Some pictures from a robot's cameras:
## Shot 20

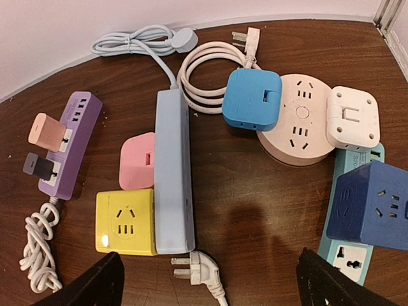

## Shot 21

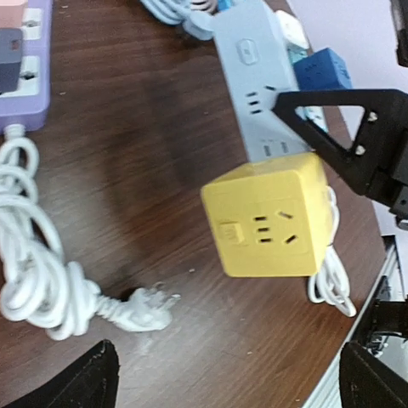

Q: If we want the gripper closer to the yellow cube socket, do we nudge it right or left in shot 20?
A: left
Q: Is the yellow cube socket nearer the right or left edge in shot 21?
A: right
